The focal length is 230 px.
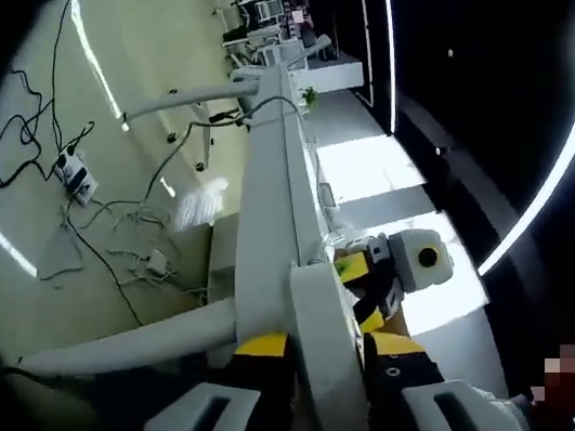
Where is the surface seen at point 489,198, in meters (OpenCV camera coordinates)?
(2.401, -0.249, 1.923)

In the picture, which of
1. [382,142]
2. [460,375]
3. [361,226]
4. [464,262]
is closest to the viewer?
[460,375]

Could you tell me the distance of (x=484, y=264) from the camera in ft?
6.752

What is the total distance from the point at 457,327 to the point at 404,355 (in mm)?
2828

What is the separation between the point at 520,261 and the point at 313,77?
5.383 m

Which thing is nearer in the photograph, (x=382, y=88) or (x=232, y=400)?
(x=232, y=400)

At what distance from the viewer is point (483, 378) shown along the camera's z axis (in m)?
1.310

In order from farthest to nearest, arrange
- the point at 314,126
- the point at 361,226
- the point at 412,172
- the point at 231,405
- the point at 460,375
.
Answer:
the point at 314,126 > the point at 412,172 > the point at 361,226 > the point at 460,375 > the point at 231,405

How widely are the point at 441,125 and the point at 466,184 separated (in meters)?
0.990

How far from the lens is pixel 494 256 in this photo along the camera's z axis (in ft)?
6.216

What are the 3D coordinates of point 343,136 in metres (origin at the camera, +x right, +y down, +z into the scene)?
(1.179, -1.729, 4.650)

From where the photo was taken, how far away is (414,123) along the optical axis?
343.9cm

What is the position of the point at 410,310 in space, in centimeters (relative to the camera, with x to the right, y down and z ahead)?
(135.9, 107.2, 212.0)

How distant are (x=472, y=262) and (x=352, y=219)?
1824 millimetres

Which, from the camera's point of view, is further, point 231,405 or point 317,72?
point 317,72

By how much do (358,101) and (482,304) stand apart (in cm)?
576.9

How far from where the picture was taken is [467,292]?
1967mm

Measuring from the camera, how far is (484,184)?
6.496ft

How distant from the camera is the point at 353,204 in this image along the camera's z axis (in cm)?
330.7

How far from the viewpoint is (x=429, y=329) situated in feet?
6.242

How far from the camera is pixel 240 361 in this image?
7.7 centimetres

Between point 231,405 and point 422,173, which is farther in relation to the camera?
point 422,173

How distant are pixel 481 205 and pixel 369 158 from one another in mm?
2303
